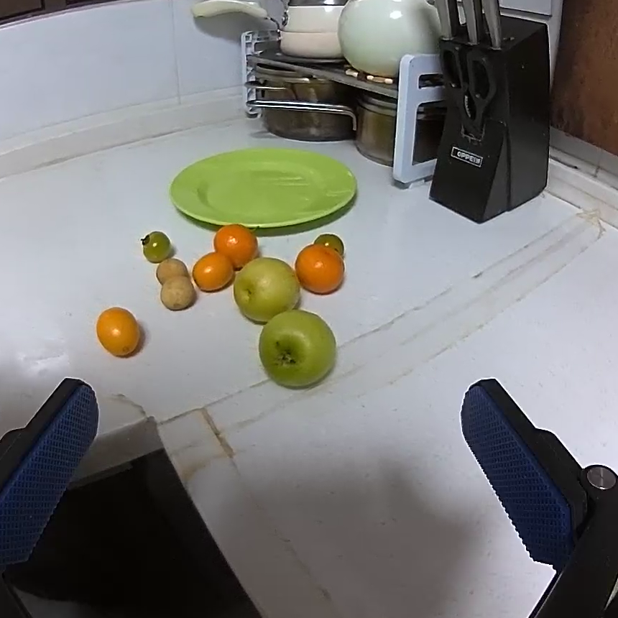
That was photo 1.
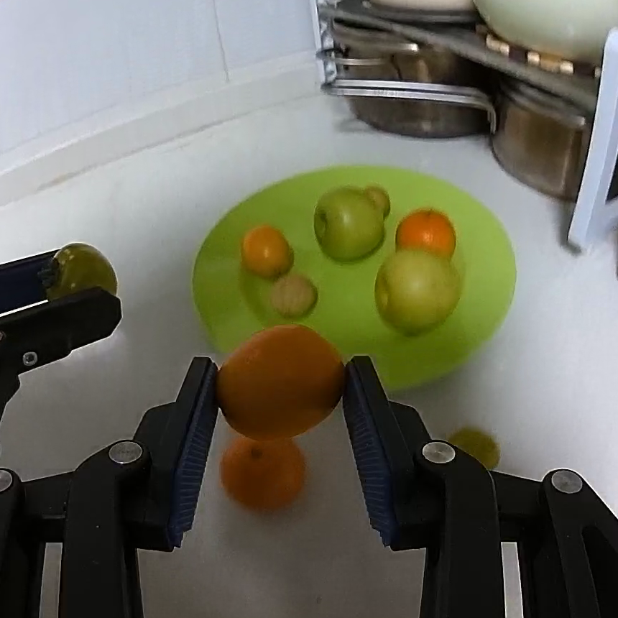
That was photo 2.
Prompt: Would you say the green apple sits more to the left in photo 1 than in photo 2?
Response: yes

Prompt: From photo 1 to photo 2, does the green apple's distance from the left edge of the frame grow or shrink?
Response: grow

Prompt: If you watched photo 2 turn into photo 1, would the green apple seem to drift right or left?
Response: left

